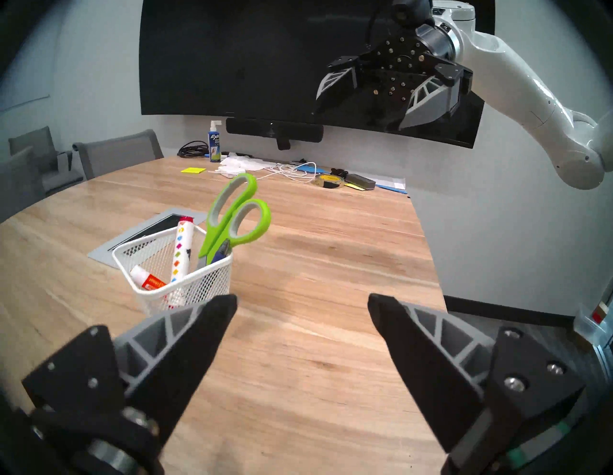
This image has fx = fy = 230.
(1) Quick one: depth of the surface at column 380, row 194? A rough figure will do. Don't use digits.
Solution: eighty-five centimetres
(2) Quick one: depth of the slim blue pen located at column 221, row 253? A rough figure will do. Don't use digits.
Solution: twenty-two centimetres
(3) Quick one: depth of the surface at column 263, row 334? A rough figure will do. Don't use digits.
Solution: twenty-eight centimetres
